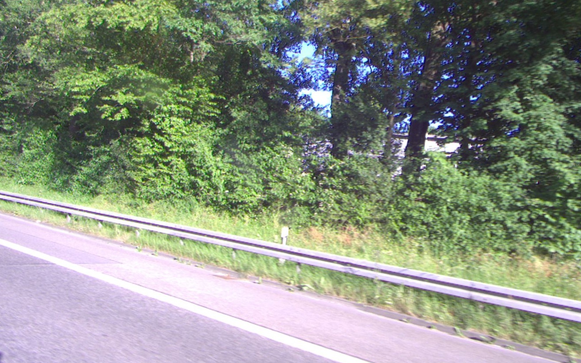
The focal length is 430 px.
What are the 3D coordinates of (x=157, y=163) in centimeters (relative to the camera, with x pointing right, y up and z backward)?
(-551, 70, -1917)

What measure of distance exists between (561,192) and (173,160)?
46.2ft

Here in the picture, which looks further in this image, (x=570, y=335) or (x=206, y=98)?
(x=206, y=98)

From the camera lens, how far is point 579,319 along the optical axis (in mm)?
5954

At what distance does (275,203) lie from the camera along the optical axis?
14917 millimetres

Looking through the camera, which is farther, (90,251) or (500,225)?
(90,251)

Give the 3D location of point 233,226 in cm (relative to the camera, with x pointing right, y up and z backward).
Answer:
(-194, -152, -1538)

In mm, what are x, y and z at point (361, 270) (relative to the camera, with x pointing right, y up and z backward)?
(1401, -1687, -8367)

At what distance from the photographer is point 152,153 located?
1804 centimetres

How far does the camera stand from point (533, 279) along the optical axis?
8.50 m

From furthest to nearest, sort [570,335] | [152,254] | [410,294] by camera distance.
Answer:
1. [152,254]
2. [410,294]
3. [570,335]

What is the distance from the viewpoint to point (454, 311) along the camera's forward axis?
7245 millimetres

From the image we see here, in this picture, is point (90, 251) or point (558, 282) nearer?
point (558, 282)

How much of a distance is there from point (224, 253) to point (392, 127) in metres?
6.14

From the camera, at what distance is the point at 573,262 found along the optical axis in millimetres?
9341

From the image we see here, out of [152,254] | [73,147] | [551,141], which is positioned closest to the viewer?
[551,141]

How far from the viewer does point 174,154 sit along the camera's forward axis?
18.3 meters

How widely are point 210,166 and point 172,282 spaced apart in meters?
8.91

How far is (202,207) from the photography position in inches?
679

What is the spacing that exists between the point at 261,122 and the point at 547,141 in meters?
11.3

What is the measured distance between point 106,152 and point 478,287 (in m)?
18.6

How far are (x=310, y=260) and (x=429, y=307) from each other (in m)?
2.79

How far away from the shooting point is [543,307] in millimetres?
6296
